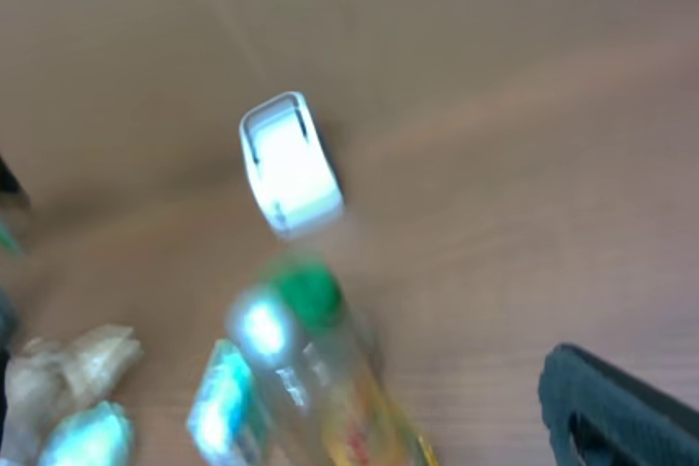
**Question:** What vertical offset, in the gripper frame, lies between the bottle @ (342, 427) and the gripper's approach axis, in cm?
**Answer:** I'd say 13.7 cm down.

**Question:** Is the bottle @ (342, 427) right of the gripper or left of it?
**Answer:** My answer: right.

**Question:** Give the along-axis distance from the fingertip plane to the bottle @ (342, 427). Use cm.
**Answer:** 10.2 cm from the fingertips.

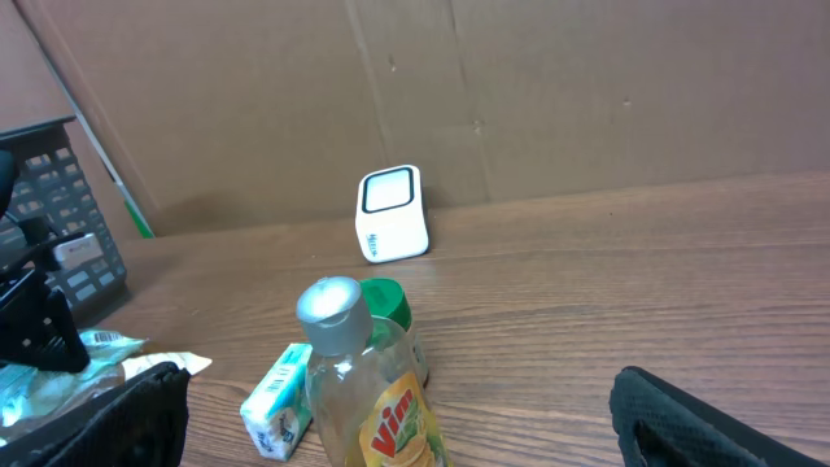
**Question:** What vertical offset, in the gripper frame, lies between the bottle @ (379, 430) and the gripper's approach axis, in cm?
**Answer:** I'd say 9.6 cm down.

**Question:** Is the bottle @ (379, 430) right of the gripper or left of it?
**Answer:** My answer: left.

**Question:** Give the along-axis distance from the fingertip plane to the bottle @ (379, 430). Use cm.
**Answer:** 6.9 cm from the fingertips.

